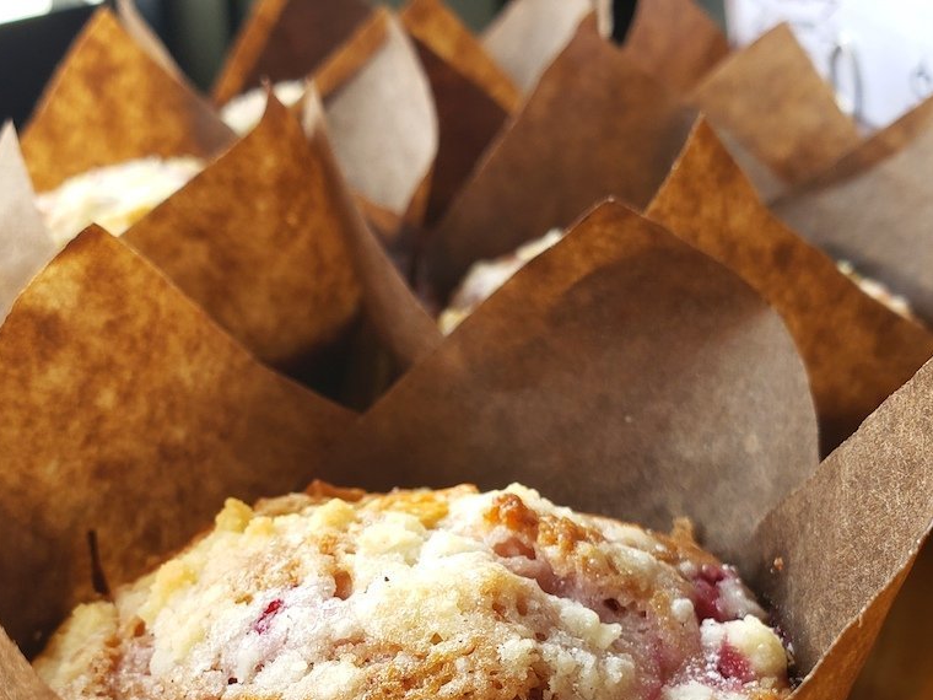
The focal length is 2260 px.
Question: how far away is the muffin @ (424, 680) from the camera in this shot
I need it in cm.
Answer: 23.6 cm

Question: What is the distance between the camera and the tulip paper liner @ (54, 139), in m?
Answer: 0.420 m

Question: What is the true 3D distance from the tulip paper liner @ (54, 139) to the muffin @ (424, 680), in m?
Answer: 0.218 m

